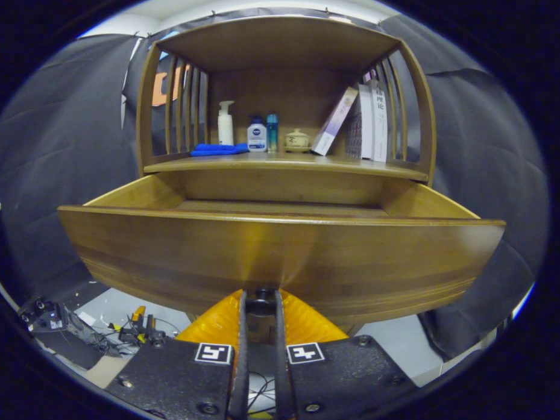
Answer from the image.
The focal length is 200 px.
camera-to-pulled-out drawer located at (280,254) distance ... 13.7cm
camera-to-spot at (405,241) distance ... 13.4cm
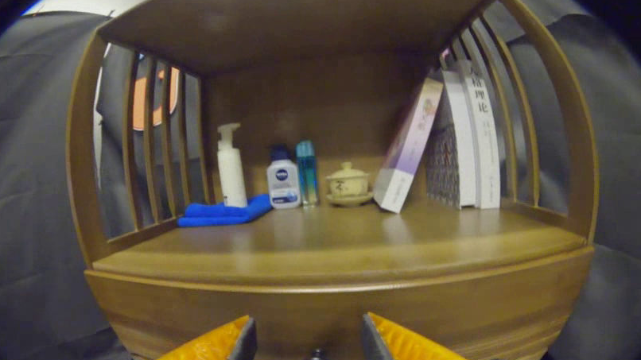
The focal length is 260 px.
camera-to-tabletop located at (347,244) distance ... 23.8cm
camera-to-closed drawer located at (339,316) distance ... 16.0cm
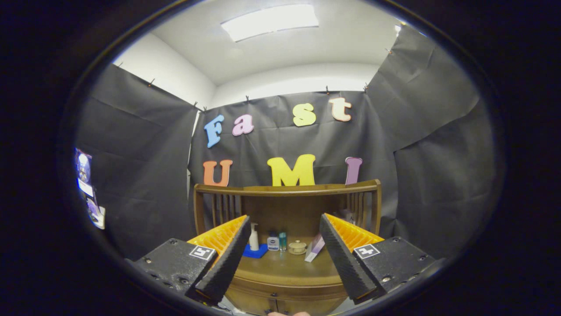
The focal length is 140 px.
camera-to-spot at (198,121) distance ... 131.7cm
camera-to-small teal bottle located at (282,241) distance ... 60.3cm
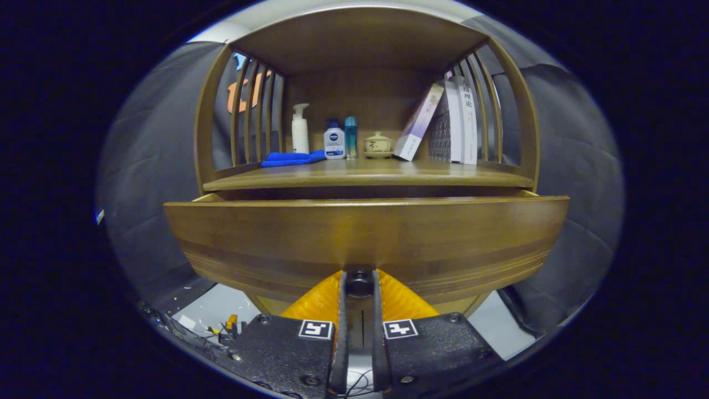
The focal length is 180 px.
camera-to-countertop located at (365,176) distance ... 20.3cm
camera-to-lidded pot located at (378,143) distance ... 43.8cm
